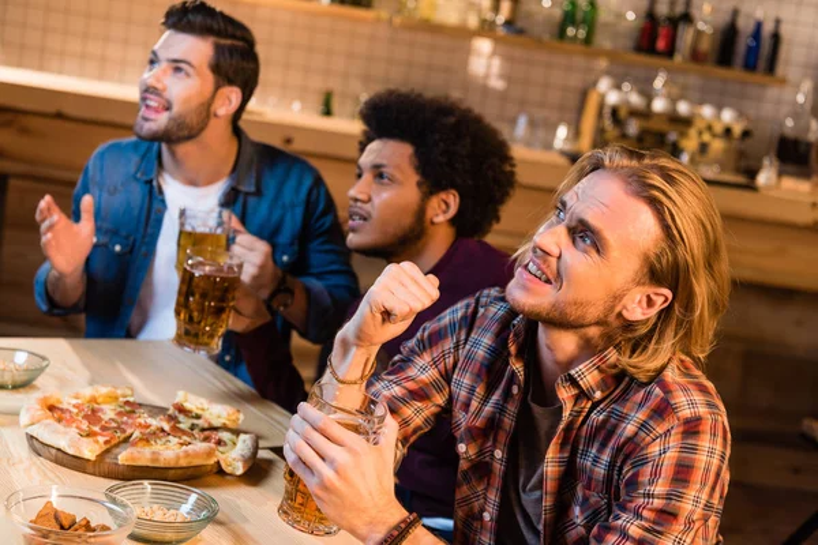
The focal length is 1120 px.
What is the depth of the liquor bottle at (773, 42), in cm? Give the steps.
Edge pixels: (779, 18), (768, 74)
Real span ≈ 29.1 cm
Apparent span = √((779 − 768)² + (74 − 18)²) = 57 px
Depth = focal length × real span ÷ apparent span = 1120 × 29.1 ÷ 57 = 571.8 cm
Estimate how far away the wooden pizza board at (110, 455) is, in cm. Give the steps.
Edge pixels: (32, 451), (219, 462)
Real span ≈ 26.6 cm
Apparent span = √((219 − 32)² + (462 − 451)²) = 187 px
Depth = focal length × real span ÷ apparent span = 1120 × 26.6 ÷ 187 = 159.3 cm
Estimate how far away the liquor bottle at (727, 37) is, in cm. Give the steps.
Edge pixels: (734, 7), (724, 67)
Real span ≈ 30.4 cm
Apparent span = √((734 − 724)² + (67 − 7)²) = 61 px
Depth = focal length × real span ÷ apparent span = 1120 × 30.4 ÷ 61 = 558.2 cm
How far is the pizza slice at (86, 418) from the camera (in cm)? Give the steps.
Edge pixels: (20, 427), (136, 407)
Real span ≈ 17.7 cm
Apparent span = √((136 − 20)² + (427 − 407)²) = 118 px
Depth = focal length × real span ÷ apparent span = 1120 × 17.7 ÷ 118 = 168.0 cm
